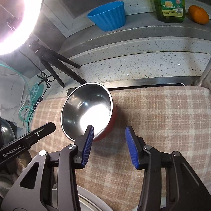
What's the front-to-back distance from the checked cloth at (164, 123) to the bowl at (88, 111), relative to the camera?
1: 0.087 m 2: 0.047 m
2
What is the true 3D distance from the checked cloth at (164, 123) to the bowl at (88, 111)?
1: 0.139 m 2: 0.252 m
1
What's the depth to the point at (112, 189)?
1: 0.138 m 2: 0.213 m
1
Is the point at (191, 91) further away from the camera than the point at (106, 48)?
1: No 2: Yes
1
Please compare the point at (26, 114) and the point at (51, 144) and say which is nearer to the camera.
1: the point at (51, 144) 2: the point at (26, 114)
1
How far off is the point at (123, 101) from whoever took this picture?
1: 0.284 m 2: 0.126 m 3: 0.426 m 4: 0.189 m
4
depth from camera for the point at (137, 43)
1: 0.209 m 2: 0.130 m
1
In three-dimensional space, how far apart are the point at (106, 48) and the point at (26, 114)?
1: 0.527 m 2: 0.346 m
1
